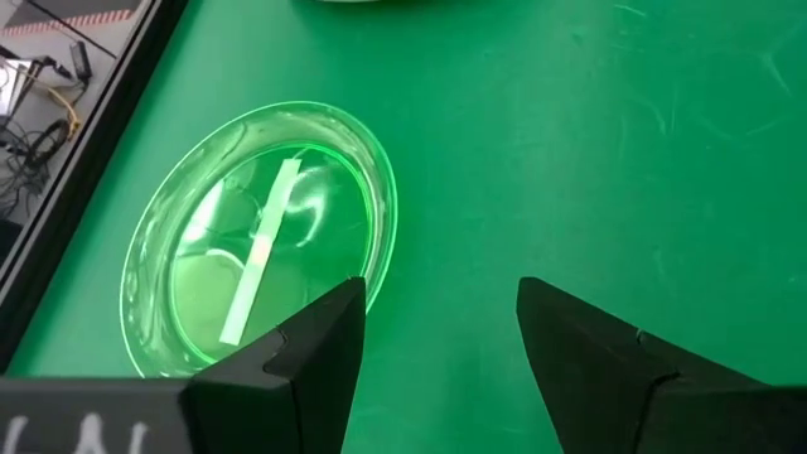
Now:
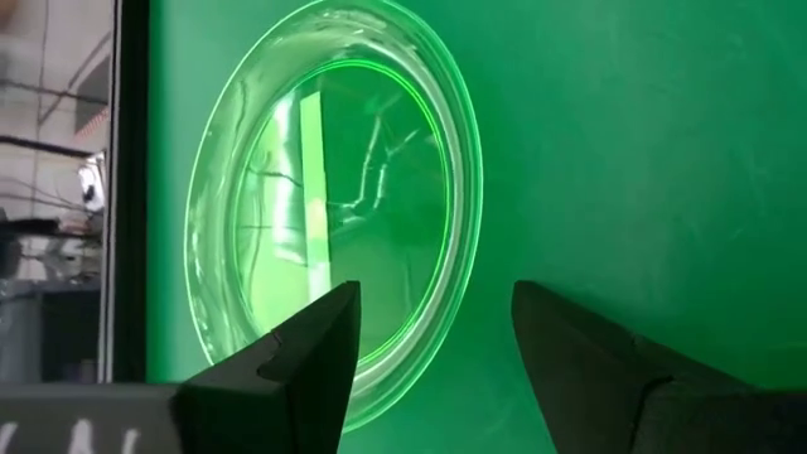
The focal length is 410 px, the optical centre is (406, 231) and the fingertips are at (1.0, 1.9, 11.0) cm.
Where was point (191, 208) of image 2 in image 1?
[157, 199]
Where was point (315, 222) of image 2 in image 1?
[259, 249]
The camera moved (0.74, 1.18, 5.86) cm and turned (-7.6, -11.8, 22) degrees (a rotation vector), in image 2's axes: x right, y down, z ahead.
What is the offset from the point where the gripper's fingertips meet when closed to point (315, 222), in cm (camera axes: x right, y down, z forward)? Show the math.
In image 1: (259, 249)
Lens distortion: small
Without the rotation = (259, 249) rotated by (7.6, 11.8, -22) degrees = (354, 232)
Disparity in x = 354 - 315 = 39 px
Pixels from centre = 354 - 406 = -52 px
Depth = (focal length * move right - pixels from centre * move ahead) / disparity = (410 * 0.74 - (-52) * 5.86) / 39 = (303.4 - (-304.72)) / 39 = 608.12 / 39 = 15.6 cm
Right of the camera = (x - centre x) * depth / focal length = (315 - 406) * 15.6 / 410 = -3.5 cm
Down from the camera = (y - centre y) * depth / focal length = (222 - 231) * 15.6 / 410 = -0.3 cm
From the fingertips = (right, down, depth) - fingertips = (-3.5, -0.3, 15.6) - (1.0, 1.9, 11.0) = (-4.5, -2.2, 4.6) cm
Between the fingers? no
